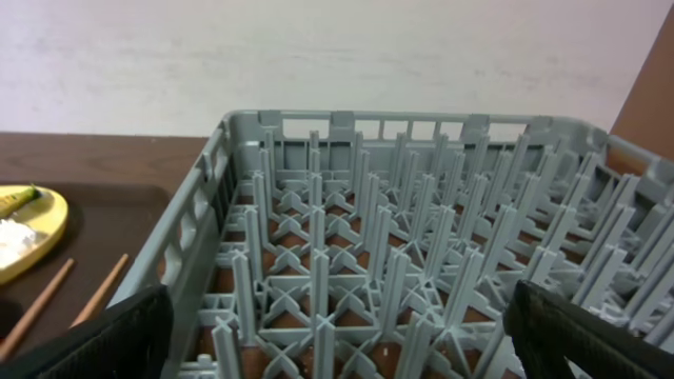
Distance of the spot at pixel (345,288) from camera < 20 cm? No.
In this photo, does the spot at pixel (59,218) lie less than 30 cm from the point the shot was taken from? No.
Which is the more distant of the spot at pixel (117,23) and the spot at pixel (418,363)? The spot at pixel (117,23).
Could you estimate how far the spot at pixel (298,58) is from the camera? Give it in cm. 55.3 cm.
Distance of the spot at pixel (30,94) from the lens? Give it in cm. 55.9 cm.
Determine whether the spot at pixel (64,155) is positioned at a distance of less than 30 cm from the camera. No.
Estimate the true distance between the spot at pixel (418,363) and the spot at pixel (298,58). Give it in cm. 48.5 cm.
